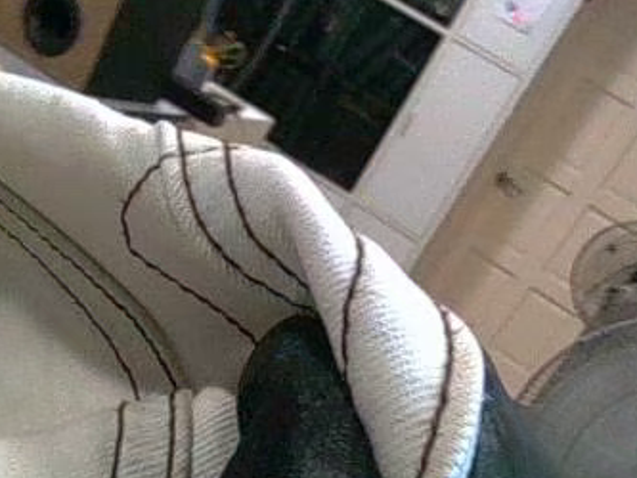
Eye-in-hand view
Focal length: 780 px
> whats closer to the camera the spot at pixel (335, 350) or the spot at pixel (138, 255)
spot at pixel (335, 350)
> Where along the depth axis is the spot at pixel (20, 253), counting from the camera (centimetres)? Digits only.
10.9
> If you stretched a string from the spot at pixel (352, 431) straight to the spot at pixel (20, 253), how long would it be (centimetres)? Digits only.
6.6
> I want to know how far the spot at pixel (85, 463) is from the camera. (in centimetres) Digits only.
7.9
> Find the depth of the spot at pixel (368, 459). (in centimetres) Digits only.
6.1
